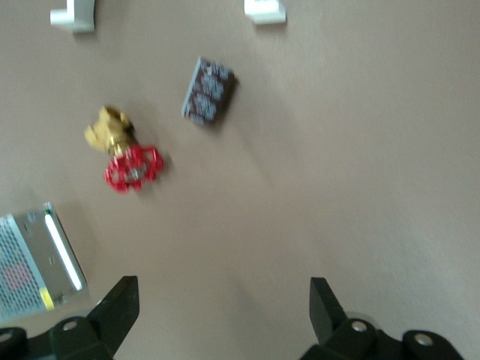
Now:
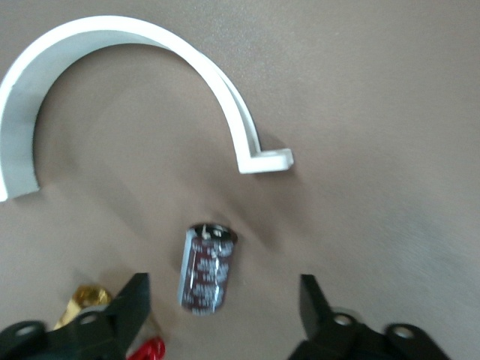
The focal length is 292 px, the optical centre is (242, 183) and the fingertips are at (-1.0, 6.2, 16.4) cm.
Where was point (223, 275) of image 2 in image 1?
[218, 93]
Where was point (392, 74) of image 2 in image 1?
out of view
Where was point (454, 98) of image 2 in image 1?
out of view
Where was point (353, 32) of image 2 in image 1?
out of view
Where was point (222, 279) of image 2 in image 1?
[216, 97]
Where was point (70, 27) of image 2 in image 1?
out of view
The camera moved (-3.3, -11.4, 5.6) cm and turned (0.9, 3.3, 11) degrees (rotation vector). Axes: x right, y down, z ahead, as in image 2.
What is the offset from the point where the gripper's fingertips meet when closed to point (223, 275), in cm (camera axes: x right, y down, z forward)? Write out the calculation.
Match in image 1: (218, 93)
Lens distortion: small
Without the rotation = (218, 93) rotated by (-0.9, -3.3, -11) degrees = (185, 105)
Parallax in y = 105 − 275 = -170 px
Pixels from centre = 105 − 183 = -78 px
Depth = (focal length × move down − pixels from centre × move ahead) ÷ parallax = (292 × (-11.4) − (-78) × 5.6) ÷ (-170) = (-3328.8 − (-436.8)) ÷ (-170) = -2892 ÷ (-170) = 17.0 cm
Right of the camera = (x − centre x) × depth ÷ focal length = (223 − 242) × 17.0 ÷ 292 = -1.1 cm
Down from the camera = (y − centre y) × depth ÷ focal length = (275 − 183) × 17.0 ÷ 292 = 5.4 cm
From the fingertips = (right, down, depth) − fingertips = (-1.1, 5.4, 17.0) − (-1.0, 6.2, 16.4) = (-0.1, -0.8, 0.6) cm
Is that point where the fingertips would close? maybe
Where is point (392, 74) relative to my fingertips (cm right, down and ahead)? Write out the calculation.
Match in image 1: out of view, so can't triangulate
Depth by eye ≈ 15.3 cm
Right of the camera ≈ 8.0 cm
Down from the camera ≈ -5.8 cm
From the fingertips = (right, down, depth) − fingertips = (8.0, -5.8, 15.3) − (-1.0, 6.2, 16.4) = (9.0, -12.0, -1.1) cm
Is that point where the fingertips would close? no
